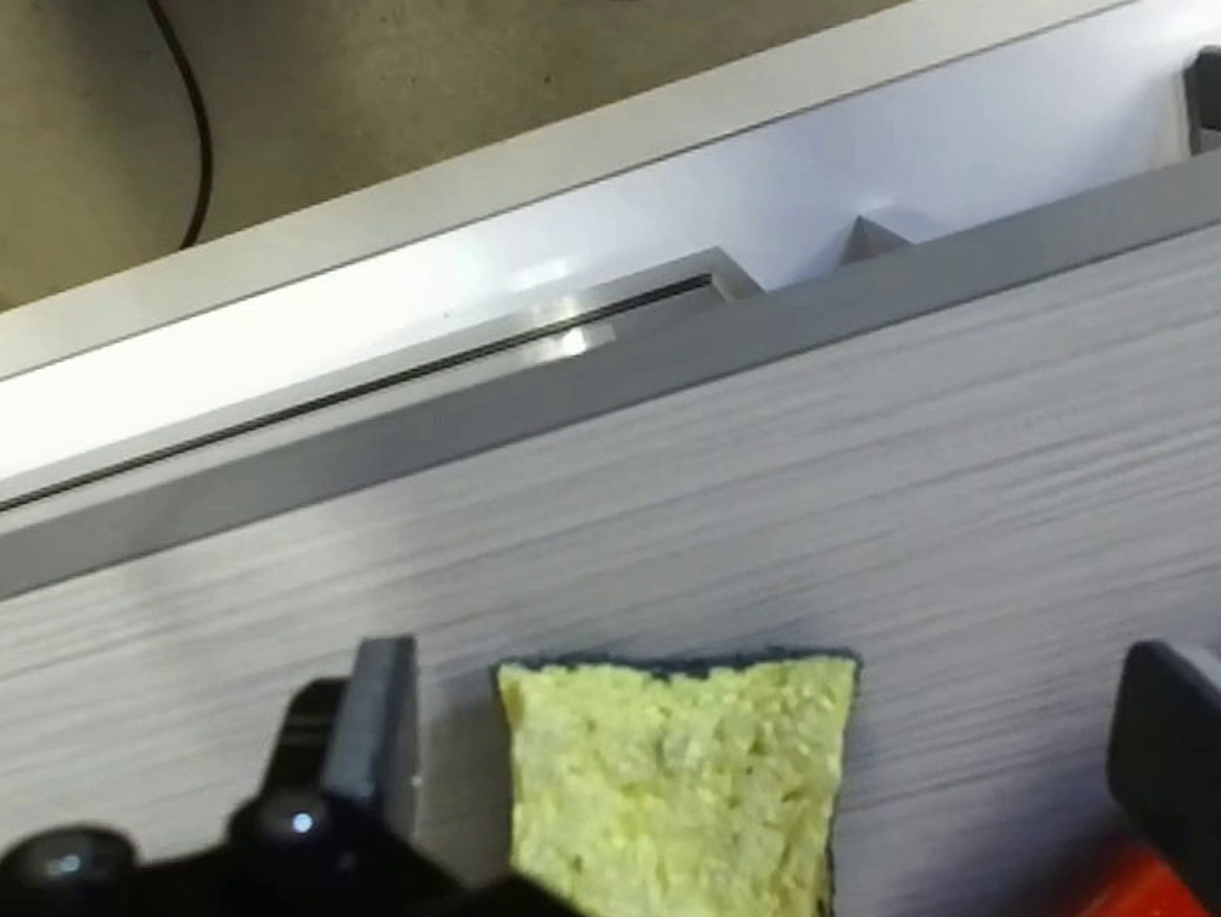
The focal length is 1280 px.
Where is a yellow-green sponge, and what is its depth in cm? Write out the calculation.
Position in the image: (681, 802)
Edges: (509, 827), (835, 816)
Span in the image = √((835 − 509)² + (827 − 816)²) = 326 px
Actual span ≈ 4.6 cm
Depth = focal length × actual span / span in the image = 1280 × 4.6 / 326 = 18.1 cm
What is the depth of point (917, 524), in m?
0.187
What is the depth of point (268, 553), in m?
0.190
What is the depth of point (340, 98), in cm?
103.7
